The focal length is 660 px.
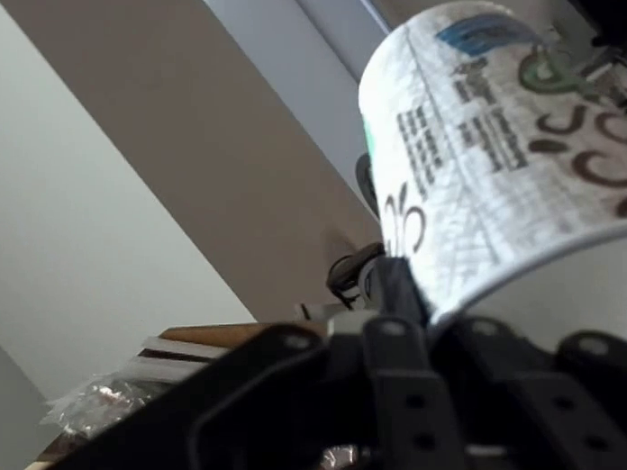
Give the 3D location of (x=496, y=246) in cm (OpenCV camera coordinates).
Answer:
(3.6, 0.2, 13.3)

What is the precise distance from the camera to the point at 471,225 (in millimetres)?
141

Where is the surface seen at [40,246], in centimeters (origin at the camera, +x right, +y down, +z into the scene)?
(-40.7, 1.7, 96.6)

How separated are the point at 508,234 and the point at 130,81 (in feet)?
3.04

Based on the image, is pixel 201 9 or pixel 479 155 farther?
pixel 201 9

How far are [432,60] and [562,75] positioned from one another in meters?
0.04

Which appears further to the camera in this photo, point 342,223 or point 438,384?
point 342,223

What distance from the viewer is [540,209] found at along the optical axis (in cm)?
13.2

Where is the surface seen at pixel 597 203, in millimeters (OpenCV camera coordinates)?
(54, -6, 128)

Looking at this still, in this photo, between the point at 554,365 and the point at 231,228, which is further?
the point at 231,228

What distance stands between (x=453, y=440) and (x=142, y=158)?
0.86 meters

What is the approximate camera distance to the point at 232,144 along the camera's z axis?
1.11 meters

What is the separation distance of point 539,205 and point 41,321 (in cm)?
101.1

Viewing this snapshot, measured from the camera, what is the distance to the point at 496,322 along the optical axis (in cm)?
13.2

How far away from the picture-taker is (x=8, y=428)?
1.00m

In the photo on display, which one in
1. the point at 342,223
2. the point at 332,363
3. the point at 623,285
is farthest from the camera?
the point at 342,223

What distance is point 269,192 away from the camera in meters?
1.13

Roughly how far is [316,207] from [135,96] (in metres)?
0.40

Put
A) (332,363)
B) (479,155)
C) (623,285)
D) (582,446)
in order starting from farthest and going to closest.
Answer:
(623,285), (479,155), (332,363), (582,446)

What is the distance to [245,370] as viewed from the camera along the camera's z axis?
0.363 ft

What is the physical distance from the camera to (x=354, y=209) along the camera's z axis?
136.0 cm

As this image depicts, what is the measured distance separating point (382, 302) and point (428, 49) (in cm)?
8.7

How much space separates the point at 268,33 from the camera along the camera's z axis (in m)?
1.92
